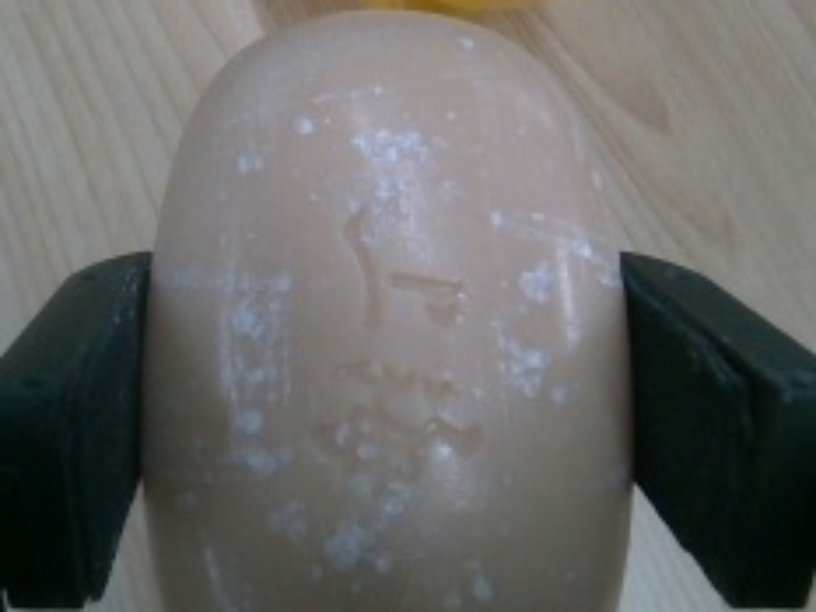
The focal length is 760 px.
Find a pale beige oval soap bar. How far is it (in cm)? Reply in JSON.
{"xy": [386, 473], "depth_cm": 6.7}
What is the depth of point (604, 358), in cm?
7.4
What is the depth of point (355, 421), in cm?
6.8
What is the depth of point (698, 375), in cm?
7.1
